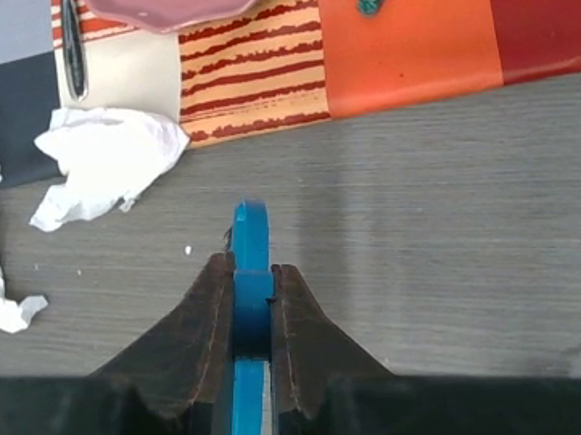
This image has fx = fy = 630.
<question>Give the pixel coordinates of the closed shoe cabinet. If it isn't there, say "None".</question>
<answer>None</answer>
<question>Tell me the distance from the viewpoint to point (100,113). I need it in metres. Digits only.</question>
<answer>0.390</answer>
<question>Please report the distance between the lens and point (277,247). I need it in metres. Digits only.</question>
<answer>0.369</answer>
